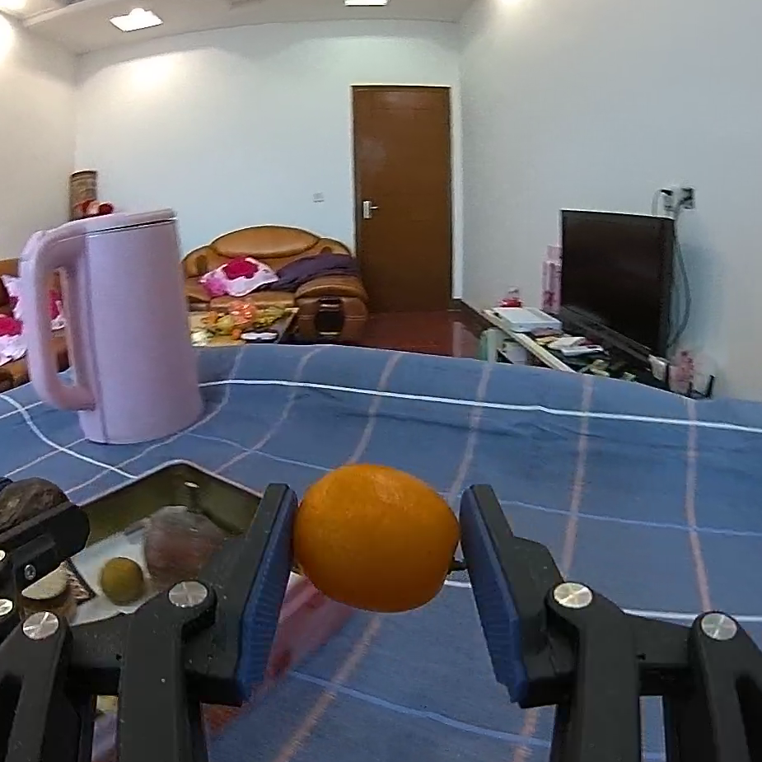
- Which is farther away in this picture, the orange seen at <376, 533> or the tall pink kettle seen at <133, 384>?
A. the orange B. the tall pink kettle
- B
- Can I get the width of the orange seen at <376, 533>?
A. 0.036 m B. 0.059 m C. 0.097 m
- A
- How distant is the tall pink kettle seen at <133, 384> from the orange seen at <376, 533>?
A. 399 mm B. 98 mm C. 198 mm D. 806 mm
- A
